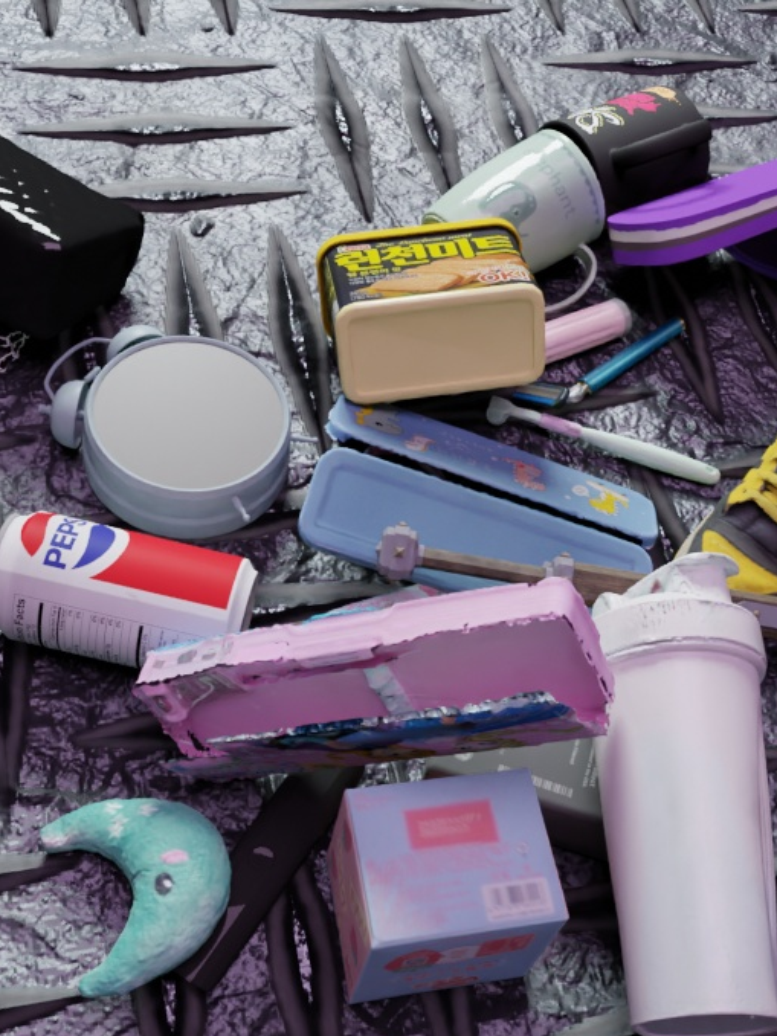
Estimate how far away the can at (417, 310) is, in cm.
85.9
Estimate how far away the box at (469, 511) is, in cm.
82.1
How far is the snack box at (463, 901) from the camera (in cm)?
67.5
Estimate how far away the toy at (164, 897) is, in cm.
67.7
